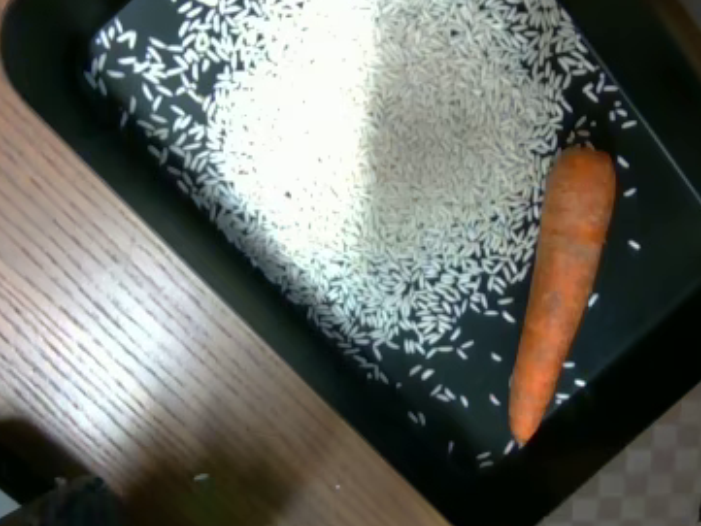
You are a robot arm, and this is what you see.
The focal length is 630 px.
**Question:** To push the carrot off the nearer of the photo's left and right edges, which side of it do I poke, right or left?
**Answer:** left

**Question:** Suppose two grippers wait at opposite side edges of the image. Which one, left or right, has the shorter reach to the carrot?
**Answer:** right

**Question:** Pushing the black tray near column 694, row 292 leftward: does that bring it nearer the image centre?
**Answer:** yes

